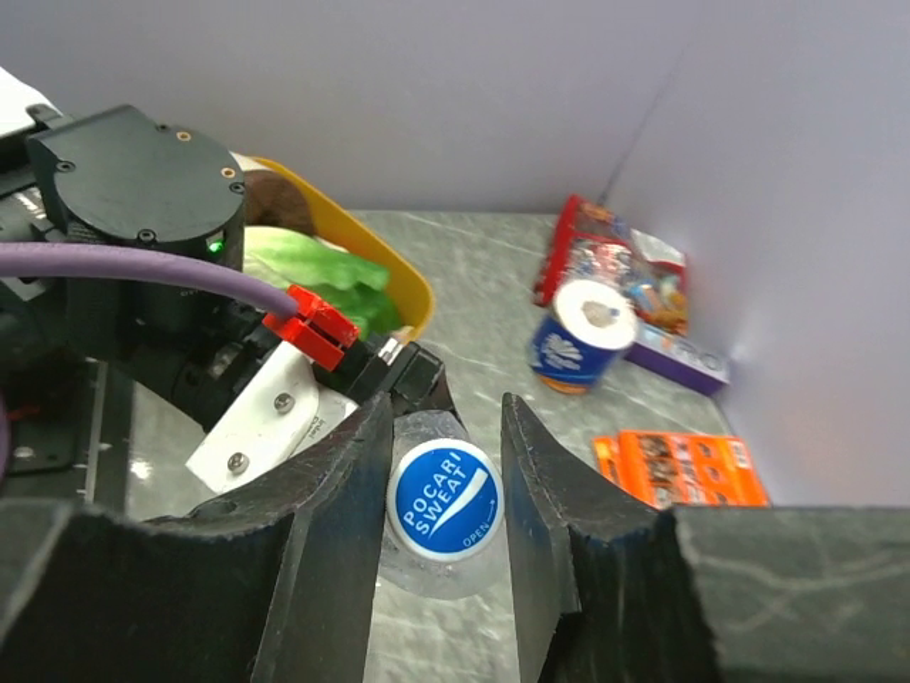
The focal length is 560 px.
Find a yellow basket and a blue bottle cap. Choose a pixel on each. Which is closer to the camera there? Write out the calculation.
Yellow basket: at (408, 290), depth: about 61.6 cm
Blue bottle cap: at (444, 498), depth: about 12.9 cm
Comparison: 12.9 < 61.6
Answer: blue bottle cap
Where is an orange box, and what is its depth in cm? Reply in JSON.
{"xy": [664, 468], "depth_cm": 65.4}
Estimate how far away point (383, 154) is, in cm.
78.2
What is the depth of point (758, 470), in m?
0.73
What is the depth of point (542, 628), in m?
0.06
